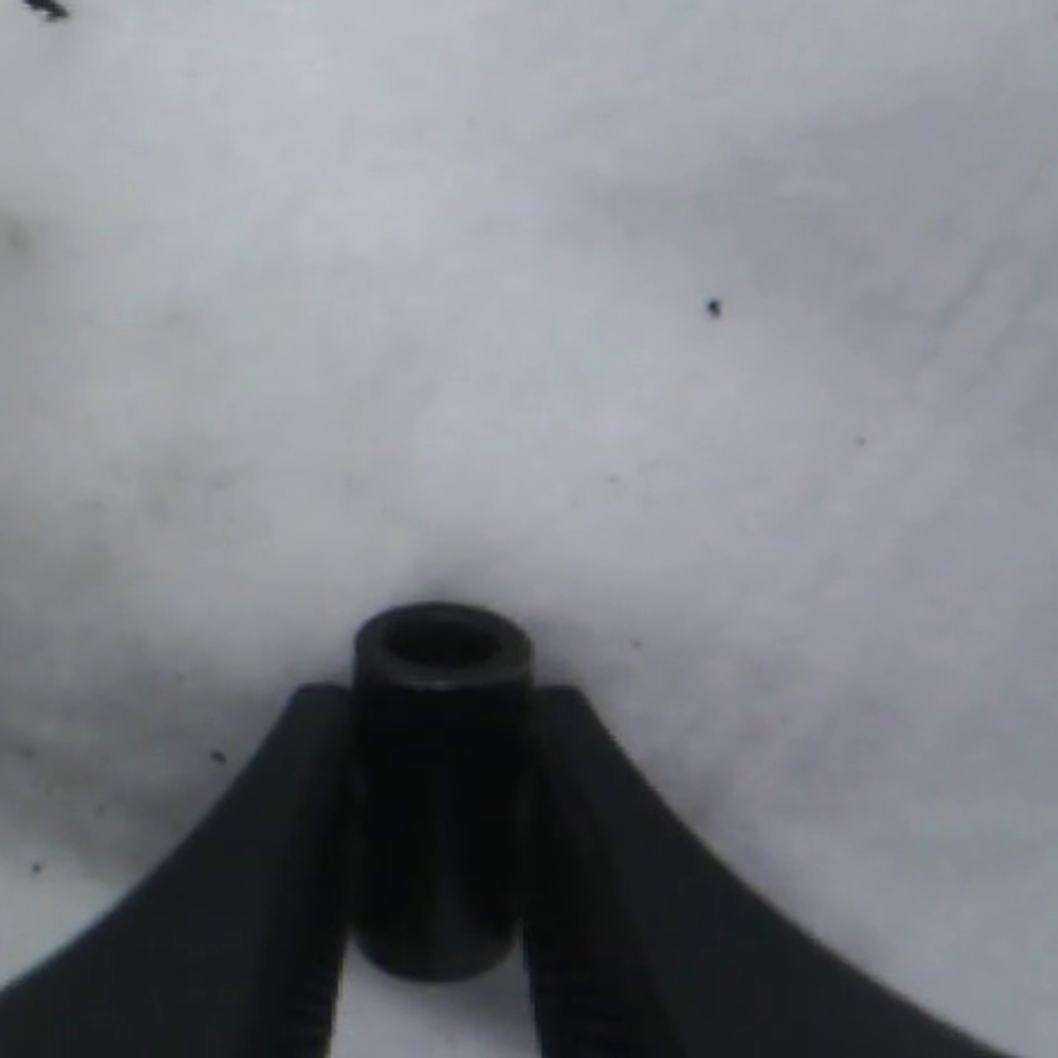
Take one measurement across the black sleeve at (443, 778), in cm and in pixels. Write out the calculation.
Real size ≈ 3.6 cm
Edges: (443, 604), (443, 981)
Size in pixels = 981 − 604 = 377 px
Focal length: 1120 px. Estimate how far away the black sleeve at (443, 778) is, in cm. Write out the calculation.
Distance from the camera = focal length × real size ÷ size in pixels = 1120 × 3.6 ÷ 377 = 10.7 cm
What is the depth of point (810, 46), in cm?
10.2
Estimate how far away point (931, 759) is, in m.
0.12
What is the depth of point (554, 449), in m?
0.11
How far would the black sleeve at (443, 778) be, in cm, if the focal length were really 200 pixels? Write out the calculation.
Distance from the camera = focal length × real size ÷ size in pixels = 200 × 3.6 ÷ 377 = 1.9 cm
